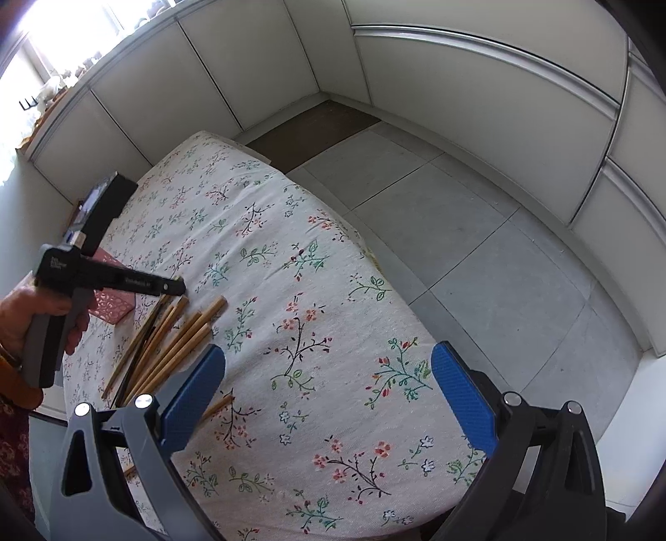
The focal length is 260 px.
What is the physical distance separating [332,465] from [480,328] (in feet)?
1.375

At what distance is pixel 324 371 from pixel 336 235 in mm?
121

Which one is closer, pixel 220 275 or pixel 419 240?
pixel 220 275

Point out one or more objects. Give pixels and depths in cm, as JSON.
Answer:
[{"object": "pink holder", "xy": [114, 306], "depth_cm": 26.6}, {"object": "grey tiled floor", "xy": [478, 249], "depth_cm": 50.8}]

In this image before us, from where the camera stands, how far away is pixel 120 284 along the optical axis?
0.179m

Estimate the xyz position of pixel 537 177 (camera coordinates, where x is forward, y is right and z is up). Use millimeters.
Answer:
(386, 450, 213)

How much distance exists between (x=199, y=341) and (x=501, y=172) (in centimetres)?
68.7

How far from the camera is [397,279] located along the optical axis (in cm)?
53.9

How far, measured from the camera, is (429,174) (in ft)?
2.127

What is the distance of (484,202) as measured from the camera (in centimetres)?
55.6

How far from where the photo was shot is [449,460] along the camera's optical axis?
4.77 inches

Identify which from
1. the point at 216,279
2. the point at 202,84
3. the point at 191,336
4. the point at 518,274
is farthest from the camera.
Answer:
the point at 202,84

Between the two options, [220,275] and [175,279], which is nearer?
[220,275]

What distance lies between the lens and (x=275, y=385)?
18.3 centimetres

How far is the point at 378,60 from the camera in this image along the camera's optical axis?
544 mm

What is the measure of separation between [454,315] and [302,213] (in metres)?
0.375

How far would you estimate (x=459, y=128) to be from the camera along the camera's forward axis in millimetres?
512

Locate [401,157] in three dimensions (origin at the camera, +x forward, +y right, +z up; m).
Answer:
(0.714, 0.227, 0.368)
